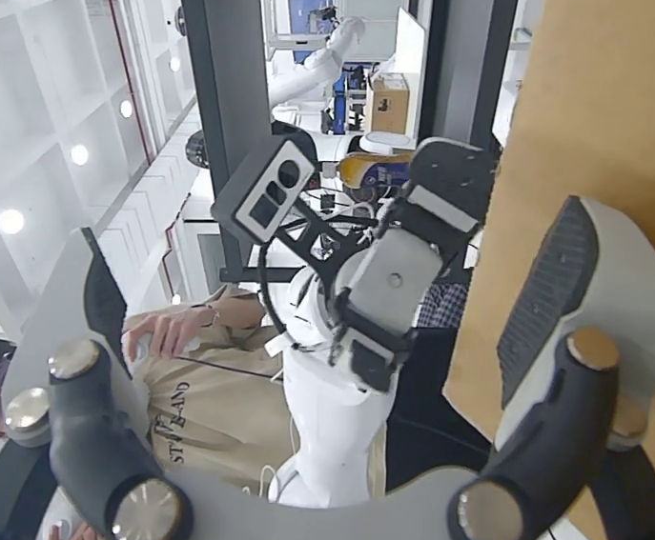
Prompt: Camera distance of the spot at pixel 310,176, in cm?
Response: 29.0cm

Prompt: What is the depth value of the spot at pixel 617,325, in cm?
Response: 7.7cm

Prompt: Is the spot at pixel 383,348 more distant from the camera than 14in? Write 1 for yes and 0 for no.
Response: 0

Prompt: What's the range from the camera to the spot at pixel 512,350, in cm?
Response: 9.2cm

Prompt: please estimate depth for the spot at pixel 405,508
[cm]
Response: 6.7cm

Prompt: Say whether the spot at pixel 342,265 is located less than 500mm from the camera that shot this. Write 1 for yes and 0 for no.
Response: 1

